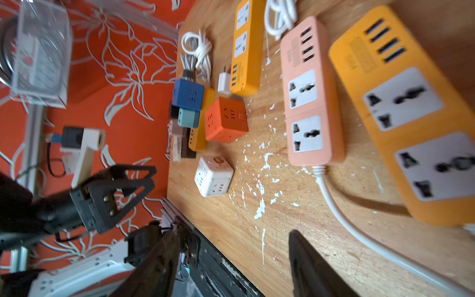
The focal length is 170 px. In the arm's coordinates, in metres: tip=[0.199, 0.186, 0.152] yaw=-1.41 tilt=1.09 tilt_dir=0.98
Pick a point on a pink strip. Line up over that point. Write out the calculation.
Pink strip: at (311, 103)
Where the gripper would land: (342, 212)
Offset right in the image ≈ -0.007 m
Offset up in the image ≈ 0.107 m
Image right, in the arm's axes = (cos(yaw), sin(yaw)) = (cos(-1.41), sin(-1.41)) = (0.160, -0.987)
Image up, in the arm's axes = (-sin(yaw), cos(yaw)) = (0.987, 0.160)
Move = offset right × image right + offset up × image up = -0.007 × (0.160, -0.987) + 0.107 × (0.987, 0.160) = (0.104, 0.024) m
Target = tip + move = (0.199, 0.186) + (0.104, 0.024) = (0.303, 0.210) m
Distance to move = √(0.104² + 0.024²) = 0.107 m
Already lined up (within 0.02 m)? 0.107 ≥ 0.02, so no
